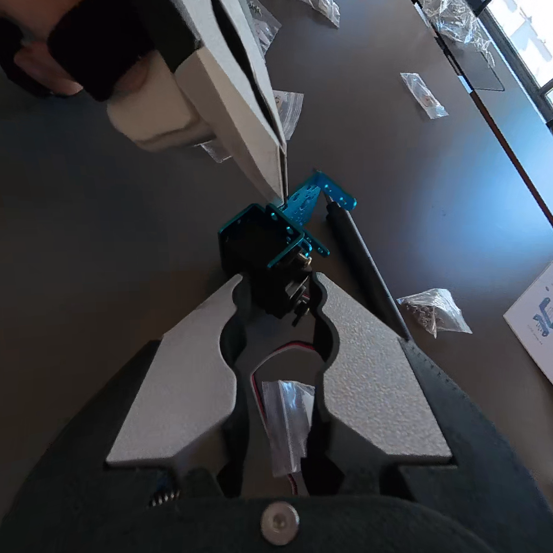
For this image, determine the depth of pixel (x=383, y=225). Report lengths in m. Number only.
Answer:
0.261
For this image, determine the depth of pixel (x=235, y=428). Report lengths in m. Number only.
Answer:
0.069
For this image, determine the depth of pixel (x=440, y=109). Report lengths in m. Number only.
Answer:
0.375
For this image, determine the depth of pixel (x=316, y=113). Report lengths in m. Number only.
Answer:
0.284
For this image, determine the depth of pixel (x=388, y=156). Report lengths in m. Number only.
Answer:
0.302
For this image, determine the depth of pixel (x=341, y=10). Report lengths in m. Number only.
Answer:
0.373
